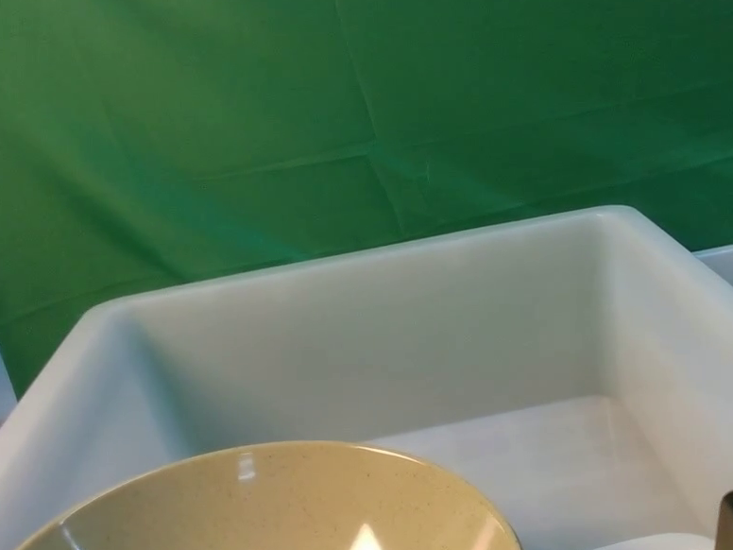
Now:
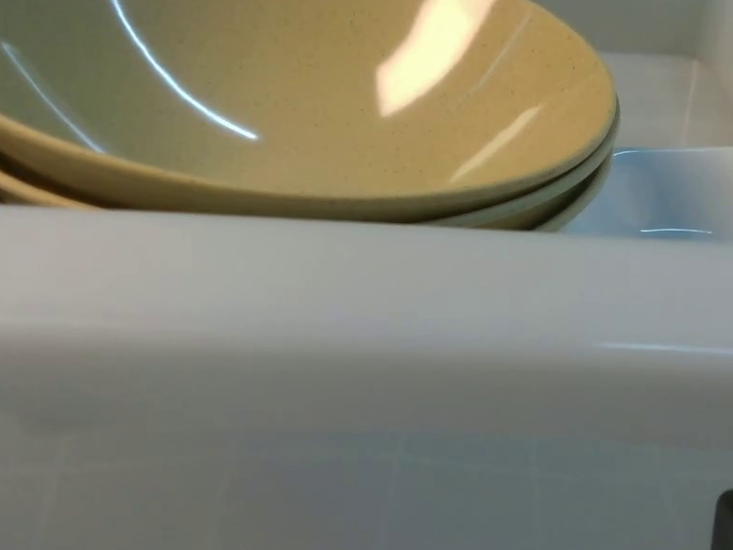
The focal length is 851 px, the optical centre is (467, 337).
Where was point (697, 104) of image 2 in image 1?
[614, 445]
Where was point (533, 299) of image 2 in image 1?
out of view
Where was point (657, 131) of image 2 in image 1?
[586, 488]
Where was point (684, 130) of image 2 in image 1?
[608, 479]
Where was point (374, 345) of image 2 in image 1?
out of view
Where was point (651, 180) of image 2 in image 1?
out of view
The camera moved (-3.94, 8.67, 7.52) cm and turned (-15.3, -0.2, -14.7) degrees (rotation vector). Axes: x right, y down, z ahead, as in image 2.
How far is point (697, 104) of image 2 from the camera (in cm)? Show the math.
Match in image 1: (614, 445)
Lens distortion: small
With the camera's turn undone = (614, 445) rotated by (15.3, 0.2, 14.7) degrees = (613, 253)
Parallax in y = 253 - 104 = 149 px
Pixels from centre = 253 - 337 = -84 px
Depth = (focal length · move down - pixels from centre · move ahead) / parallax = (851 · 8.67 - (-84) · 7.52) / 149 = (7378.17 - (-631.68)) / 149 = 8009.85 / 149 = 53.8 cm
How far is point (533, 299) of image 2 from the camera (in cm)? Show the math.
Match in image 1: out of view, so can't triangulate
Estimated depth ≈ 14.1 cm
